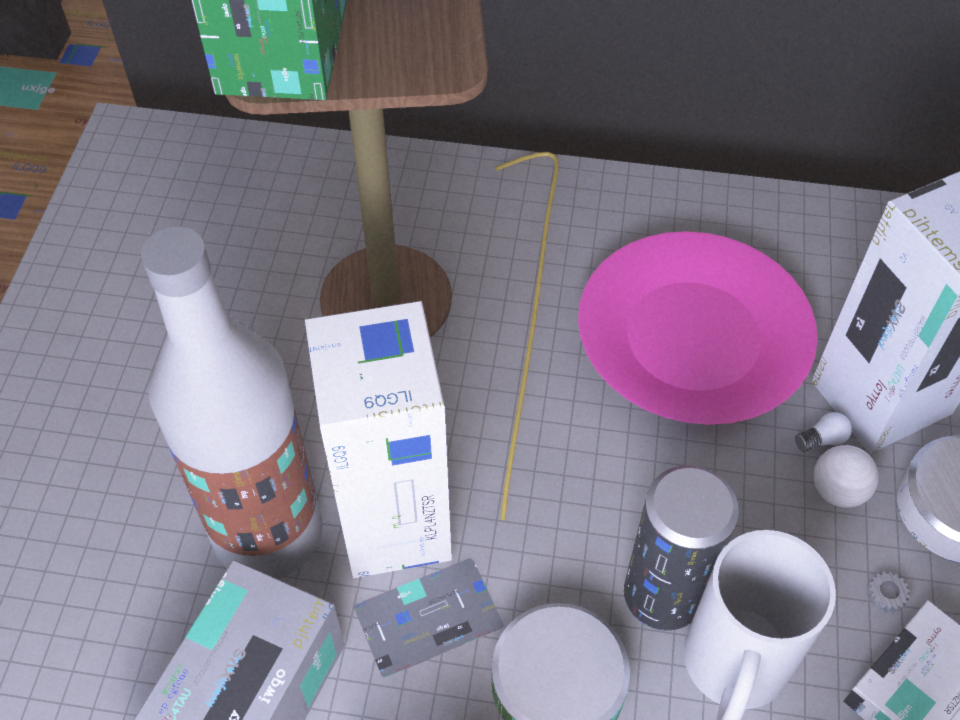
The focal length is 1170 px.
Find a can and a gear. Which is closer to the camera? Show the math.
Can: at (678, 545), depth: about 65.9 cm
Gear: at (894, 585), depth: about 77.8 cm
Comparison: 65.9 < 77.8
Answer: can
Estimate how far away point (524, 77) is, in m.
1.049
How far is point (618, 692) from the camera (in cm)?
70.7
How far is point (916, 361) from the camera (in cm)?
74.6
